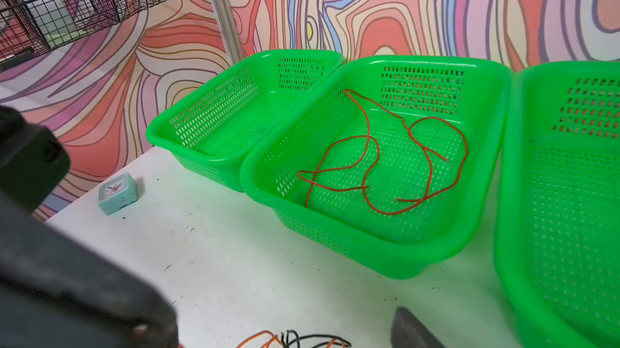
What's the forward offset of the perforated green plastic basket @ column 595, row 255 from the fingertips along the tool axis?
approximately 14.5 cm
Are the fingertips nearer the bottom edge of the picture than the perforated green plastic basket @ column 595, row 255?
yes
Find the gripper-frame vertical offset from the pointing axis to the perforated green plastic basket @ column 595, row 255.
down by 11.4 cm
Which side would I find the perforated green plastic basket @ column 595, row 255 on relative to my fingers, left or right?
right
